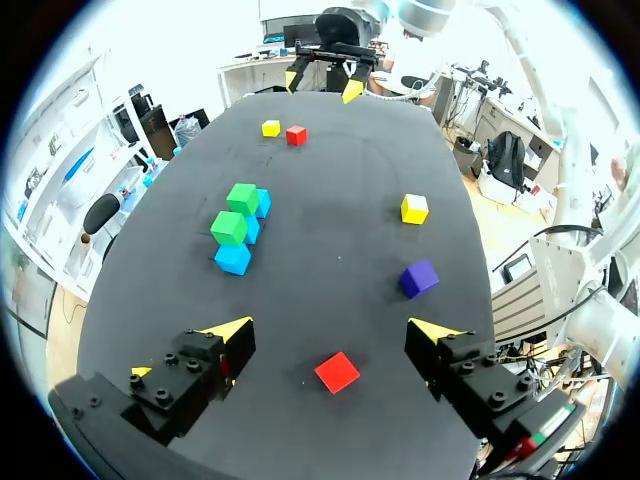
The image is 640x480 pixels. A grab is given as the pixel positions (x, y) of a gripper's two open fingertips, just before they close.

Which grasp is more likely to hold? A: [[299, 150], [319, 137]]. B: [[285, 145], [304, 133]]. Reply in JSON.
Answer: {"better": "B", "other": "misses"}

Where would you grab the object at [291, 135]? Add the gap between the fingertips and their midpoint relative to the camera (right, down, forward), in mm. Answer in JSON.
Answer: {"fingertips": [[281, 140], [311, 137]], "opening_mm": 63, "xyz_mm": [-68, -220, 396]}

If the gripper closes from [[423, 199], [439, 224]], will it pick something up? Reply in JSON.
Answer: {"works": false, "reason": "misses"}

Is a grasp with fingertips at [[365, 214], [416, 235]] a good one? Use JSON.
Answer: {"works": false, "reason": "misses"}

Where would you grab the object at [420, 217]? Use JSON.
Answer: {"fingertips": [[388, 204], [434, 224]]}

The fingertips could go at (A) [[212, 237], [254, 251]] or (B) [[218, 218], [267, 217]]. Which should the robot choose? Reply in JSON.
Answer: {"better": "A", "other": "slips"}

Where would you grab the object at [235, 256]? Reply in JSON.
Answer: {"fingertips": [[213, 242], [251, 247]]}

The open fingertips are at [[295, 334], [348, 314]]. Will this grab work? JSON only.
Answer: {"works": false, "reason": "misses"}

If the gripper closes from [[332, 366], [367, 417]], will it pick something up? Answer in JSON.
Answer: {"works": false, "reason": "finger_hits_object"}

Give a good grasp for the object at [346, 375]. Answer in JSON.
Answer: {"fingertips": [[314, 386], [357, 356]]}

